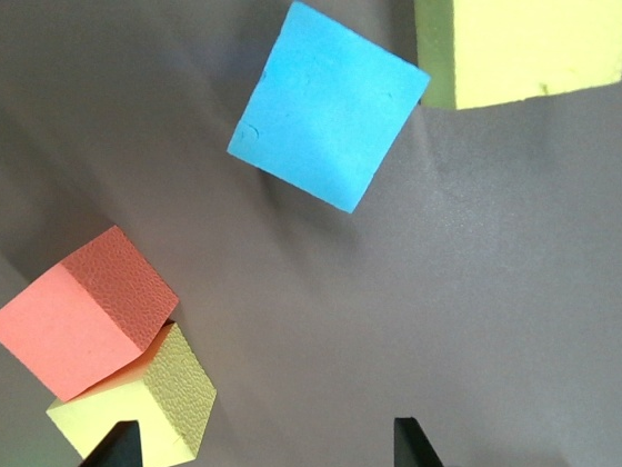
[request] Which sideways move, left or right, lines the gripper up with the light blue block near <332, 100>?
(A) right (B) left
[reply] (A) right
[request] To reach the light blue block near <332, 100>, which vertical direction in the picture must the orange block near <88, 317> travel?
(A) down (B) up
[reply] (B) up
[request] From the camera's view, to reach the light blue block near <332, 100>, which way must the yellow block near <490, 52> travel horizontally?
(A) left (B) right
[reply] (A) left
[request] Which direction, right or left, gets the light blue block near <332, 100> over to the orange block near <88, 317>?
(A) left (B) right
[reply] (A) left
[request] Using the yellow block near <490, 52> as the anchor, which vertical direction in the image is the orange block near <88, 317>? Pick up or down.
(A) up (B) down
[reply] (B) down
